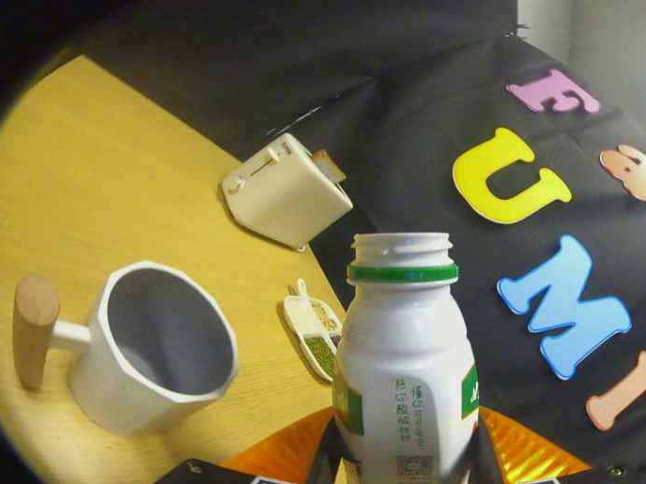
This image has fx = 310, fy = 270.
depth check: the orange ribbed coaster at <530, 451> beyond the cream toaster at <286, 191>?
no
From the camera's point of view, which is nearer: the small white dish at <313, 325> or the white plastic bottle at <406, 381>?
the white plastic bottle
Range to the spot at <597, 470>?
3.5 centimeters
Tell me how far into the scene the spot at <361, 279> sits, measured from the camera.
10.0 centimeters
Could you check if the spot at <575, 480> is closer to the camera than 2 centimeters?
no
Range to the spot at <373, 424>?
8.6 centimeters
